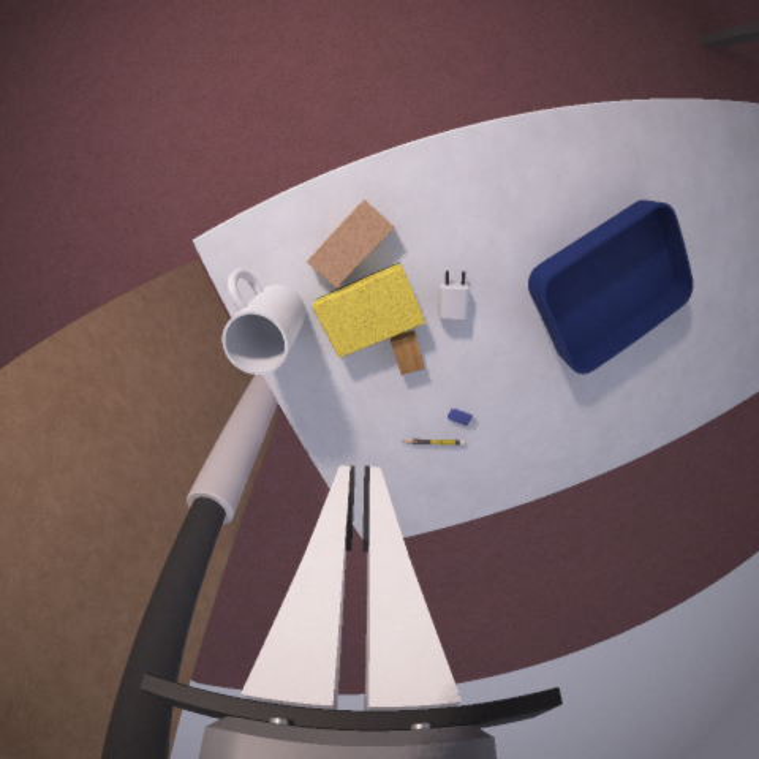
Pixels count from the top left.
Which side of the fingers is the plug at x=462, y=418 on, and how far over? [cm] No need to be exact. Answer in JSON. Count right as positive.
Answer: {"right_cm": 14}
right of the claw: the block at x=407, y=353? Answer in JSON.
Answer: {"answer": true}
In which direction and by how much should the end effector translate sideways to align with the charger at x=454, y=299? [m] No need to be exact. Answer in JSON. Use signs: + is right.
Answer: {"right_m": 0.10}
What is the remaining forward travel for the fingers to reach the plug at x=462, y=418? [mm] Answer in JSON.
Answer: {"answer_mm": 280}
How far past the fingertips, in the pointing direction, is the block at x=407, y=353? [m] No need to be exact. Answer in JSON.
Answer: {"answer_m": 0.27}
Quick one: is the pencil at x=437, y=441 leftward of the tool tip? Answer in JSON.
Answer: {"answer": false}
